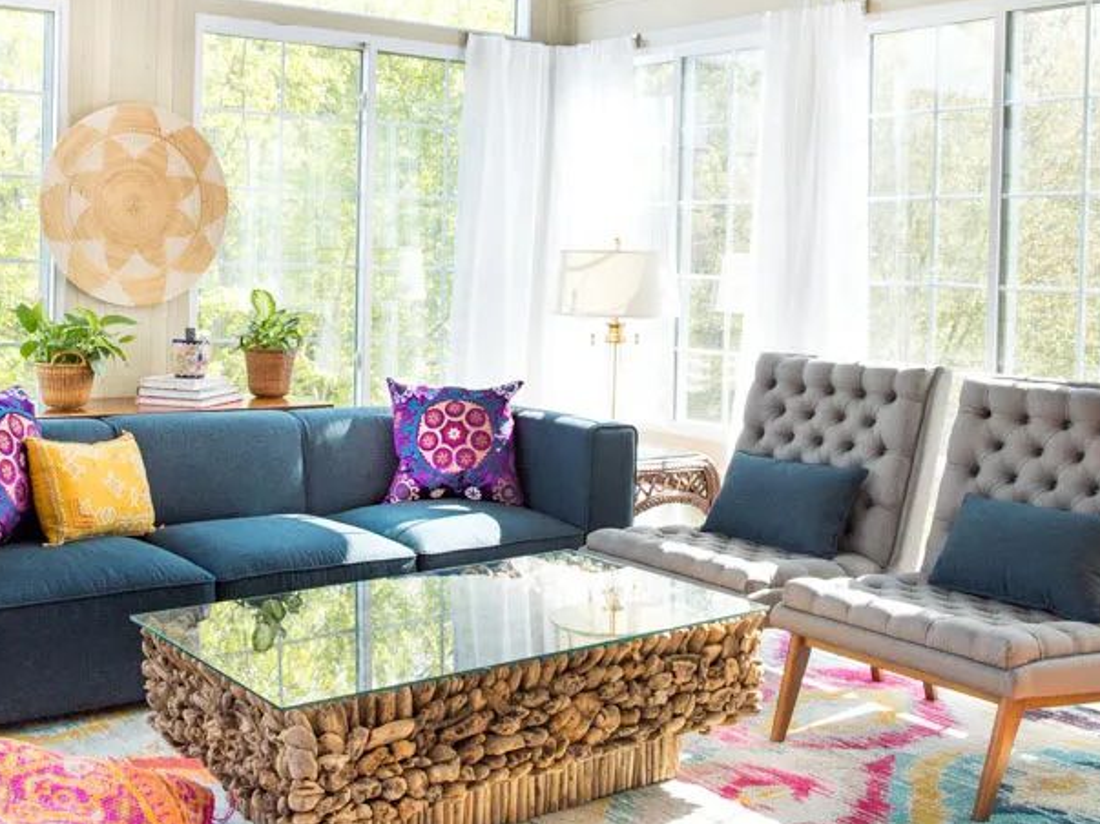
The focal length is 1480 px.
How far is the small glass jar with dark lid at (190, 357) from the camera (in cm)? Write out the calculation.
Edges: (190, 326), (190, 382)
Actual size ≈ 20.3 cm
Size in the image = 382 - 326 = 56 px
Depth = focal length × actual size / size in the image = 1480 × 20.3 / 56 = 536.5 cm
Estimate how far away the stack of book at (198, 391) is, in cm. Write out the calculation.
Edges: (136, 393), (244, 393)
Actual size ≈ 38.6 cm
Size in the image = 244 - 136 = 108 px
Depth = focal length × actual size / size in the image = 1480 × 38.6 / 108 = 529.0 cm
